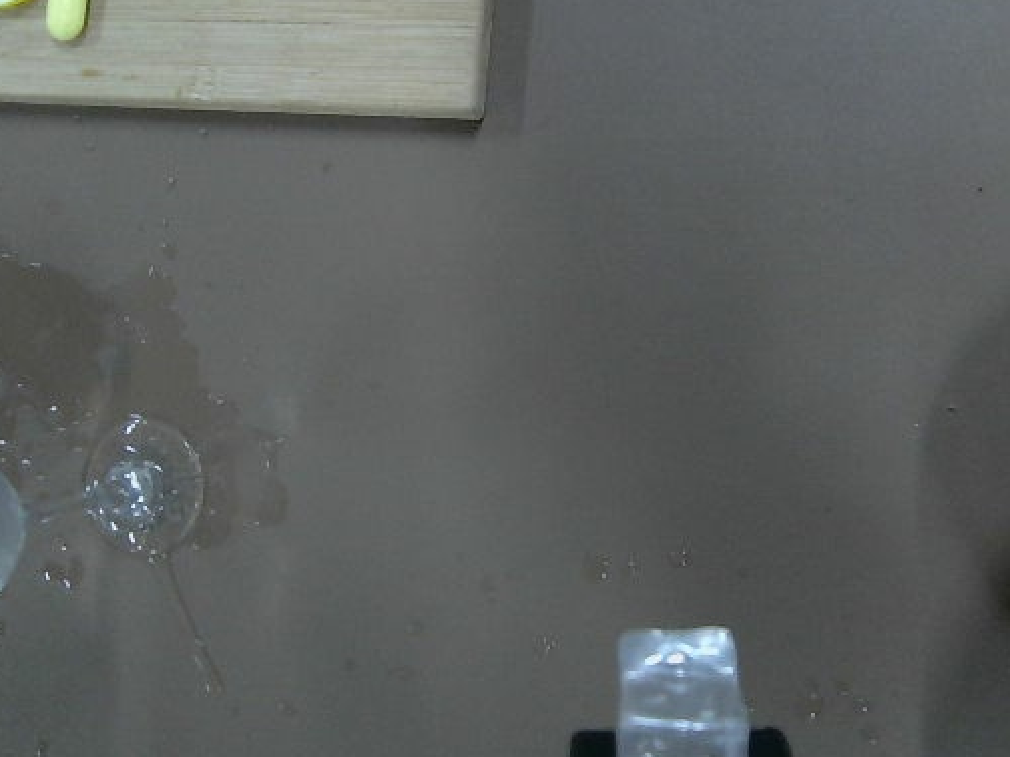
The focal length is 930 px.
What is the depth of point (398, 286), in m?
0.455
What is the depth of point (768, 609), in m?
0.409
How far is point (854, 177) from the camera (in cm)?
41.2
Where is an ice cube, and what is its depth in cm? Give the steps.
Position in the image: (679, 681)
Edges: (619, 693), (741, 693)
Apparent size = 741 − 619 = 122 px
Physical size ≈ 1.9 cm
Depth = focal length × physical size / apparent size = 930 × 1.9 / 122 = 14.5 cm
